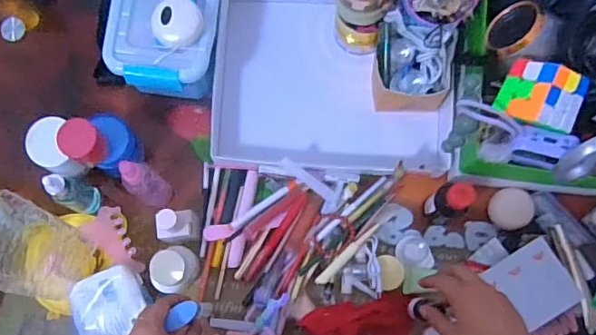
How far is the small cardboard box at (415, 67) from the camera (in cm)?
65.7
